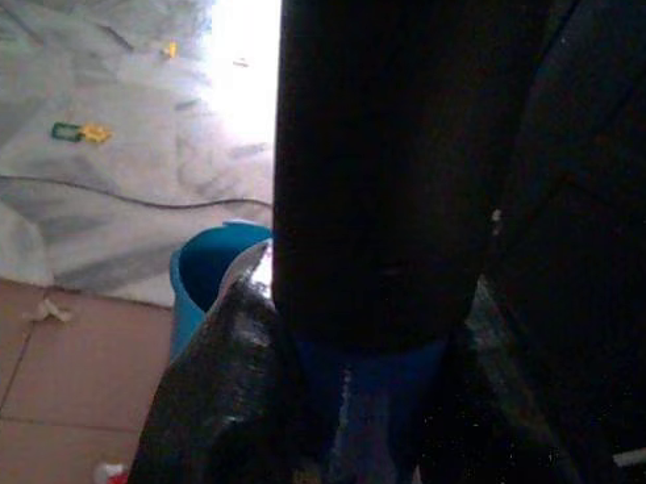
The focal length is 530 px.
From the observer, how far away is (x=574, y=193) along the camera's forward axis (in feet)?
2.90

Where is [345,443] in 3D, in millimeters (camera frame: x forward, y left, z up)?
(71, -3, -27)

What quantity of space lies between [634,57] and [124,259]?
0.97m

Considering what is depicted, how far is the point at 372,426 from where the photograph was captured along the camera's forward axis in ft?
0.23

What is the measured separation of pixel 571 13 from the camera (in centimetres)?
77.0

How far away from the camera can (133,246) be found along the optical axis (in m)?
1.16

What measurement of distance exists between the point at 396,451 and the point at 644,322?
39.56 inches

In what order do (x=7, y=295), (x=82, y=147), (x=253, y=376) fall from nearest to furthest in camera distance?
(x=253, y=376) < (x=7, y=295) < (x=82, y=147)

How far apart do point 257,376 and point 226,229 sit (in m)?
0.88

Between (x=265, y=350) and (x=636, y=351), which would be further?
(x=636, y=351)

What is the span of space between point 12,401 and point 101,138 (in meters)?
0.80

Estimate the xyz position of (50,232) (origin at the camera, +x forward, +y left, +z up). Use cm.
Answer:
(110.4, 57.6, 2.0)

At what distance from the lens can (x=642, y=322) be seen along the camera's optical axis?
3.035 feet

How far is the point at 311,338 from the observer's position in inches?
2.53

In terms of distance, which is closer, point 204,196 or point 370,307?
point 370,307

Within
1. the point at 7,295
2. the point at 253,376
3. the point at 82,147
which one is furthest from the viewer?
the point at 82,147

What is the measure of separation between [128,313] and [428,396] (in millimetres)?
1030

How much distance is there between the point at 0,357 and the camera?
86.0 cm

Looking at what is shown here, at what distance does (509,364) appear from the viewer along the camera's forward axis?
0.205 ft

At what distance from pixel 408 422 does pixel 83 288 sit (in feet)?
3.50

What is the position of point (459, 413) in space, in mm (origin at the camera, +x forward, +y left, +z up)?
(64, -16, -20)

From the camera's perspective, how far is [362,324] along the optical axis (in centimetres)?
6.1

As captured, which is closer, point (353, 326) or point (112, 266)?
point (353, 326)
